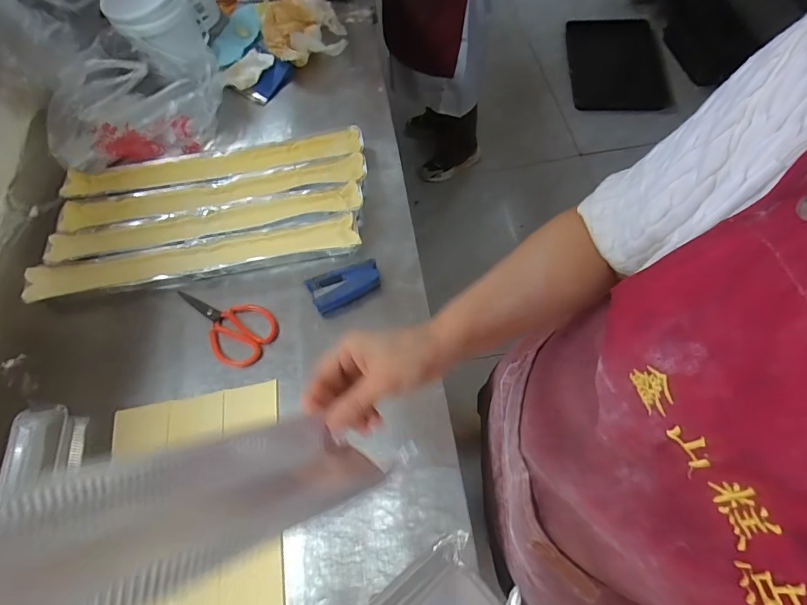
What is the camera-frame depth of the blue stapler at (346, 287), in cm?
69.2
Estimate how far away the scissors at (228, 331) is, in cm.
69.0
